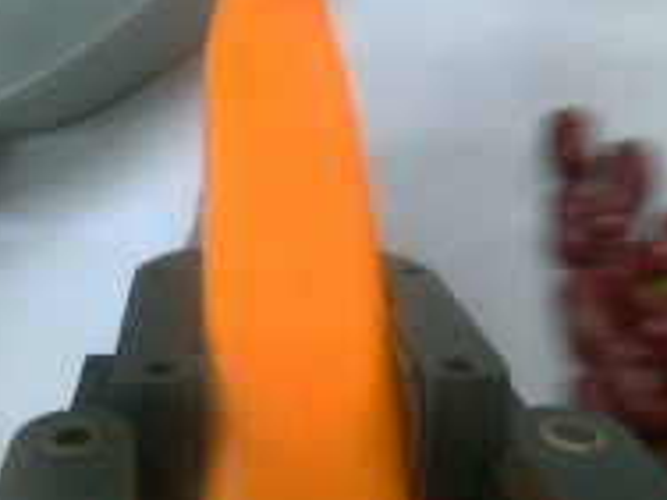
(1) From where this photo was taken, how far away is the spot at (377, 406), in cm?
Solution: 8.2 centimetres.
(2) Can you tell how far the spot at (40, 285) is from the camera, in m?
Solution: 0.195 metres.
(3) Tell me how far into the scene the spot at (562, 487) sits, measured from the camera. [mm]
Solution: 66 millimetres.
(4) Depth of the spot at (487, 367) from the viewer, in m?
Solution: 0.079 metres.
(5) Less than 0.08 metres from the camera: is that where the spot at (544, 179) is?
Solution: No.
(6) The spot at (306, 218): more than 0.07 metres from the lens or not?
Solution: Yes.
